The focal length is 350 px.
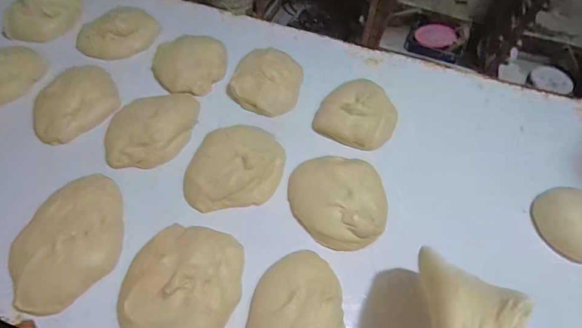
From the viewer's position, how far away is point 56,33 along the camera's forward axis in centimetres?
103.2

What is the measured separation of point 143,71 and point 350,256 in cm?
86.1

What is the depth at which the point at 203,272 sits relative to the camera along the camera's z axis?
0.64 metres

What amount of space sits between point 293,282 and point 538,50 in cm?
247.8

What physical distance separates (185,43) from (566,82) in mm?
2099

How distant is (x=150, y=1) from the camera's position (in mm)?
1160

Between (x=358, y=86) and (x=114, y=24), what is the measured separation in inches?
27.46

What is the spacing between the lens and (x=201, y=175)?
75.4 centimetres

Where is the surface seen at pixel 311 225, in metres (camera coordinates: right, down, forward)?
(0.042, 0.126, 0.724)

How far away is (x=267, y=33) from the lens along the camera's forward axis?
108.8cm

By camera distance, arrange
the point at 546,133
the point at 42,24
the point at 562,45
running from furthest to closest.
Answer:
the point at 562,45 → the point at 42,24 → the point at 546,133

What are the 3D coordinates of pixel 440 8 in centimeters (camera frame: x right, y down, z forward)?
(92.3, -96.2, 217.7)

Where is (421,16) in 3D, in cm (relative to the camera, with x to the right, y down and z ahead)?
(82.5, -93.5, 222.6)

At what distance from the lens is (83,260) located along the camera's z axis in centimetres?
66.6

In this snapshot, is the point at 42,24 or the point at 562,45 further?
the point at 562,45

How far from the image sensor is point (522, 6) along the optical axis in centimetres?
158.3

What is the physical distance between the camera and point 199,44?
3.095 ft

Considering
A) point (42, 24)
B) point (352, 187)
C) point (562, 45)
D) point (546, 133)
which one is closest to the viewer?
point (352, 187)

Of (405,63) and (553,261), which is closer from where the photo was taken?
(553,261)

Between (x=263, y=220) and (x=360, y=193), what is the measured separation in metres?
0.46

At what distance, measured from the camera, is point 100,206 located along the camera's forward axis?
0.69m

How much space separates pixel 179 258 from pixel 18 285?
0.29 m
